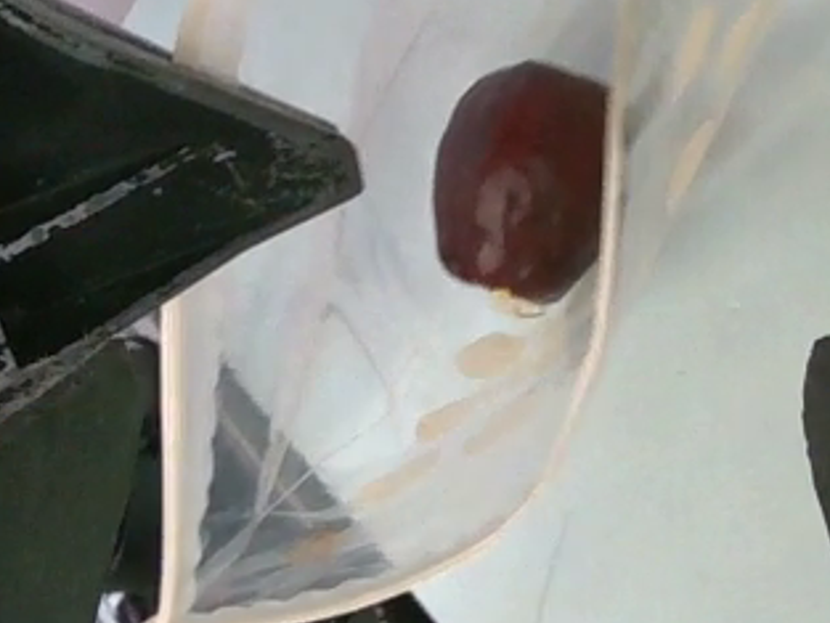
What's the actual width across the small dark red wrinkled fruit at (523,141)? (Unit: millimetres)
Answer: 60 mm
